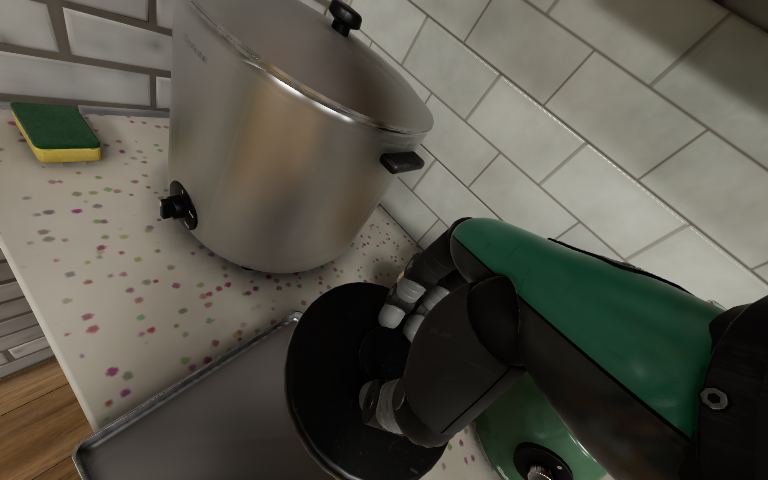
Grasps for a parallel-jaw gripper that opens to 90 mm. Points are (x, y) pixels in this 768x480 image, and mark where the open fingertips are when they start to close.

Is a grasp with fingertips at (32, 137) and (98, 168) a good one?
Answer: No

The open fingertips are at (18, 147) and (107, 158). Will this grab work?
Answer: Yes

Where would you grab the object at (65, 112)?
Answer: [[11, 137], [101, 142]]

